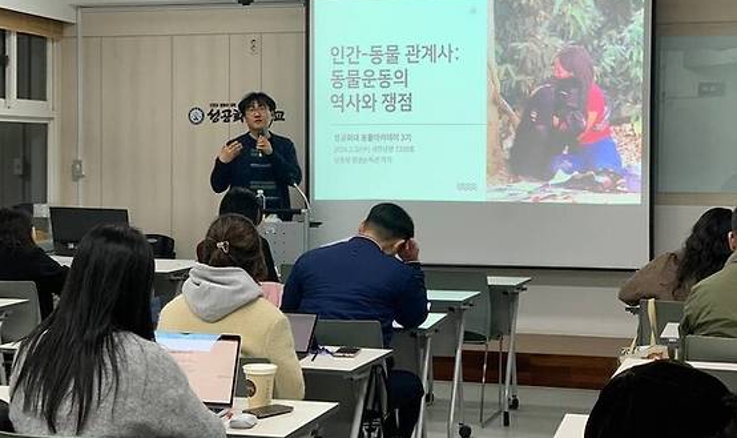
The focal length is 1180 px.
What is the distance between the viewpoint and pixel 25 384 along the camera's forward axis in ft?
9.00

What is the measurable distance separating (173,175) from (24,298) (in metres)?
3.49

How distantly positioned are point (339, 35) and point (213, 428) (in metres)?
5.79

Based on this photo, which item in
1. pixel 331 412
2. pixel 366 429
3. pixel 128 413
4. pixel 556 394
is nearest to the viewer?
pixel 128 413

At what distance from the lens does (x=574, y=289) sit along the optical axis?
26.9 ft

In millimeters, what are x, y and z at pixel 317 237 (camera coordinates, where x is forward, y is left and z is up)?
(8447, 367, -134)

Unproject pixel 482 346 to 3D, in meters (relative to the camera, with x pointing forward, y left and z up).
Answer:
(7.77, -0.75, -0.84)

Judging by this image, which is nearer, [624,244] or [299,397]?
[299,397]

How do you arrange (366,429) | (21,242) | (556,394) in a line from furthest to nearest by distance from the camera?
(556,394) > (21,242) > (366,429)

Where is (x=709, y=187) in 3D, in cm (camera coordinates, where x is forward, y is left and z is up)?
(793, -228, 21)

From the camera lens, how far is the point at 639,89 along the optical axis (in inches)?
306

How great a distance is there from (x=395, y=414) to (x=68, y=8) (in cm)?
540

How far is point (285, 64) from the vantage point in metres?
8.74

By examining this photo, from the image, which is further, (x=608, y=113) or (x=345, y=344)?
(x=608, y=113)

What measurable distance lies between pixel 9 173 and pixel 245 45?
6.57 ft

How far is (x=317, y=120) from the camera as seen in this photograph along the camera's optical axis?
8379 millimetres

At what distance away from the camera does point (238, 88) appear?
29.1ft

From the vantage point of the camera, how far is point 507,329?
6714mm

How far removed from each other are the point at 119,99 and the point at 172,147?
0.57 m

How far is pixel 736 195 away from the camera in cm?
791

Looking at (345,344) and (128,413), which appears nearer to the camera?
(128,413)

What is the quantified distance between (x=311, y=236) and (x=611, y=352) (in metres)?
2.25

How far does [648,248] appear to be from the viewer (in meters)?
7.83
